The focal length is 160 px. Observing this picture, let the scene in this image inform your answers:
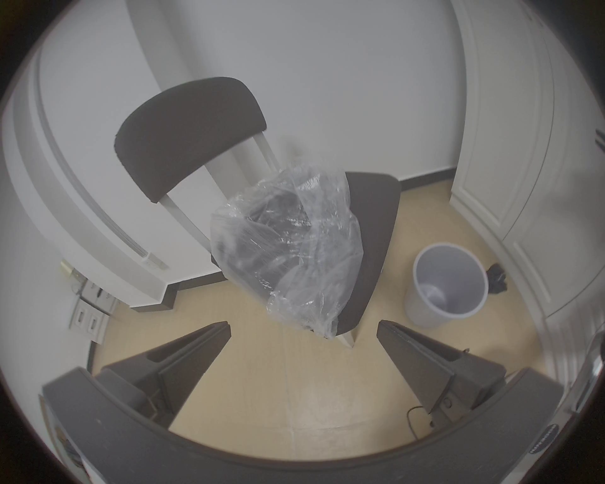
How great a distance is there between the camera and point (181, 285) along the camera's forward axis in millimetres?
905

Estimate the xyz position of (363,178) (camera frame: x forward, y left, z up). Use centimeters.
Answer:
(37.8, -15.2, 16.1)

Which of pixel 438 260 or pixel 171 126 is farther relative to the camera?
pixel 438 260

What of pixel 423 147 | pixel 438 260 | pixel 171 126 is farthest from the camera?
pixel 423 147

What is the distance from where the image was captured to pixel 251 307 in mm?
733

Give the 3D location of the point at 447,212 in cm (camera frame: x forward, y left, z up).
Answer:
(71.8, -81.6, 16.9)

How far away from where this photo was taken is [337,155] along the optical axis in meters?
0.731

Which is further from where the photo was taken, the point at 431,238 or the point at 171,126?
the point at 431,238

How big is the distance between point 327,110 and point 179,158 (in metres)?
0.614

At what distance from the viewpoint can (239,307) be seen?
0.753 m

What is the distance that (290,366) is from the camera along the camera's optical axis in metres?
0.519

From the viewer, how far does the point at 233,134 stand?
351mm

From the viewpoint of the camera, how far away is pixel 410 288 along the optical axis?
41.8cm

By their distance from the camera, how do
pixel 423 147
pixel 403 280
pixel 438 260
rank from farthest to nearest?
pixel 423 147 → pixel 403 280 → pixel 438 260

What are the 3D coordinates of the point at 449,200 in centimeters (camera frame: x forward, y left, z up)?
(74.2, -87.6, 24.8)

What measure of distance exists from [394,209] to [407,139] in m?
0.716

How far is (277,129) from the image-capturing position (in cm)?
61.2

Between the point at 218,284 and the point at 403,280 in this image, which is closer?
the point at 403,280

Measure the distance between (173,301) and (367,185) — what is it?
126.7 cm

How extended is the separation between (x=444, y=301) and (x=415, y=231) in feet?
1.226

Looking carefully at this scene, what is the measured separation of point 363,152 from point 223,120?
66.5 centimetres

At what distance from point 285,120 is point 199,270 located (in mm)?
862

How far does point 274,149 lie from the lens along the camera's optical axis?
678 millimetres
